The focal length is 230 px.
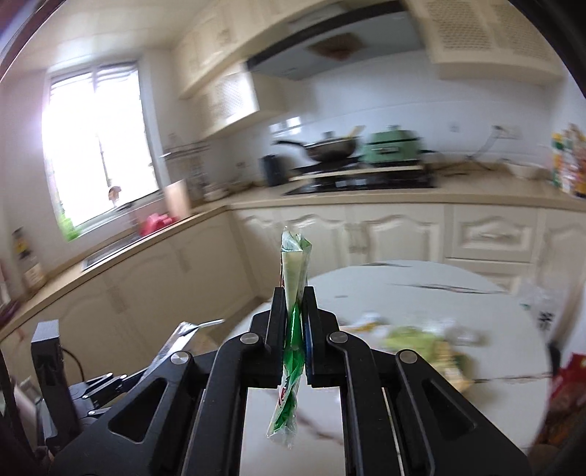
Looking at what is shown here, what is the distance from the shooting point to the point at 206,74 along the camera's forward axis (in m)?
1.308

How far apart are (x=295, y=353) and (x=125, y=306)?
1244 mm

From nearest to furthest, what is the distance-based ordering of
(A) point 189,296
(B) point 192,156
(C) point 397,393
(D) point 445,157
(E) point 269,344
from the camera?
1. (C) point 397,393
2. (E) point 269,344
3. (D) point 445,157
4. (A) point 189,296
5. (B) point 192,156

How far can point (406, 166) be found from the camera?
81.7 cm

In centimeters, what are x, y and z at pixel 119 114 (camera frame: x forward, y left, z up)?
(130.6, 145.7, 104.0)

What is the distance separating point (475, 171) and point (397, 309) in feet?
3.489

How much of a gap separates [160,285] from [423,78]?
75.33 inches

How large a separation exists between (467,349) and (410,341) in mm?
104

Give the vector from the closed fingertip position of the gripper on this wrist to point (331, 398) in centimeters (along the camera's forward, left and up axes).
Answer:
(11.1, -5.4, -18.1)

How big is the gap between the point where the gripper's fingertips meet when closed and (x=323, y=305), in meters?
0.331

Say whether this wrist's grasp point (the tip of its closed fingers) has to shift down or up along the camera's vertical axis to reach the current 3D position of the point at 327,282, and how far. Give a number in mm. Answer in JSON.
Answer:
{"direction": "down", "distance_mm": 71}

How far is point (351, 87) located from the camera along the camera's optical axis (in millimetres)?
1180

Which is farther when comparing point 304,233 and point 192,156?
point 192,156

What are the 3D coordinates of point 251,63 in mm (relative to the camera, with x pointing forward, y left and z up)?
(974, 215, 958)

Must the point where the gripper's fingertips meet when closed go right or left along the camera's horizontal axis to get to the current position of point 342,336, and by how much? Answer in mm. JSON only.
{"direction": "right", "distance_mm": 19}

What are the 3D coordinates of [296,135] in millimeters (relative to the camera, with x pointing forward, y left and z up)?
(1569, -44, 745)

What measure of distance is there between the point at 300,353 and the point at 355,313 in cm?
33.5

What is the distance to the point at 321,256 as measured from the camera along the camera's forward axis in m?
1.139

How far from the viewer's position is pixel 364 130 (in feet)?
4.140

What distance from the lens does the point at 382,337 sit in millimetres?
295

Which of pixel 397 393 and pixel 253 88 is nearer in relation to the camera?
pixel 397 393

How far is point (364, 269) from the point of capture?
52.1 centimetres

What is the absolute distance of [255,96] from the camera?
1.314m

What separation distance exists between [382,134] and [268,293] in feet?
4.184

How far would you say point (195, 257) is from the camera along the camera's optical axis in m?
1.270

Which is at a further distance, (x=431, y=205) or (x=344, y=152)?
(x=344, y=152)

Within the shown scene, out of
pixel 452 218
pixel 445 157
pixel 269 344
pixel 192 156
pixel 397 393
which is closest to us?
pixel 397 393
